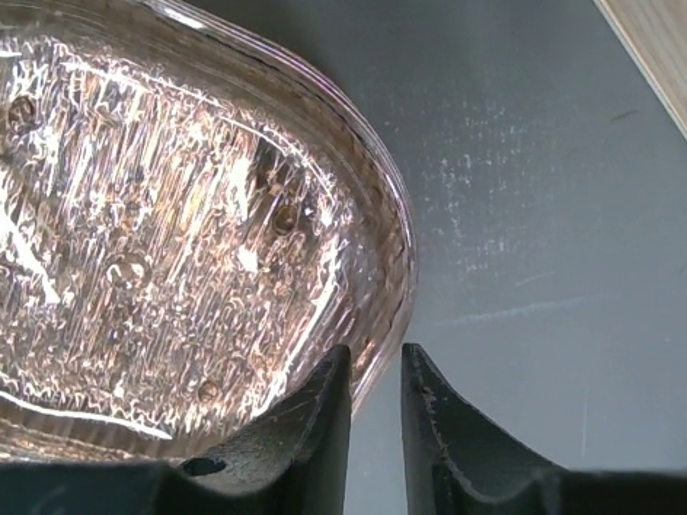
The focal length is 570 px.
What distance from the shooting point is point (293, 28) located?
0.165 m

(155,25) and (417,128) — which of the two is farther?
(417,128)

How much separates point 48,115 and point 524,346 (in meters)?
0.172

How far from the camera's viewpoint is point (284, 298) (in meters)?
0.178

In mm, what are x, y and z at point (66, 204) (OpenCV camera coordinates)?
(-77, -15, 166)

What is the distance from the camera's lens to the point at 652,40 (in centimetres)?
15.1

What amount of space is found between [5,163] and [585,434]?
0.749ft

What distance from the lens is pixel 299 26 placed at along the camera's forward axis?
165 mm

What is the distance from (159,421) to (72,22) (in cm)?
12.0

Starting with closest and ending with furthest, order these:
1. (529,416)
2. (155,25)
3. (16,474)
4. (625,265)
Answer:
1. (16,474)
2. (155,25)
3. (625,265)
4. (529,416)

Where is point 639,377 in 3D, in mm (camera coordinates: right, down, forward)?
(120, 49, 220)

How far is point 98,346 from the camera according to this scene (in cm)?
18.2

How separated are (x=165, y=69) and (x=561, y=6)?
0.114m

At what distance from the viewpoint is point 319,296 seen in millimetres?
177

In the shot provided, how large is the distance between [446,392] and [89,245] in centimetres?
11.7

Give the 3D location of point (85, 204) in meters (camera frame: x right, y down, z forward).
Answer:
(-0.072, -0.015, 0.167)

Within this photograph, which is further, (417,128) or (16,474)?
(417,128)

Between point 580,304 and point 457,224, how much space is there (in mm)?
59

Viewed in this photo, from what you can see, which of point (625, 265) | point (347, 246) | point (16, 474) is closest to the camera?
point (16, 474)

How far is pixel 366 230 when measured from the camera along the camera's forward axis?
0.168m

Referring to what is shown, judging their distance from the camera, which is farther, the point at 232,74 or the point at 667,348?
the point at 667,348

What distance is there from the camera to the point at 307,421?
0.093 meters

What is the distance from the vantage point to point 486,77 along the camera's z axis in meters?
0.173
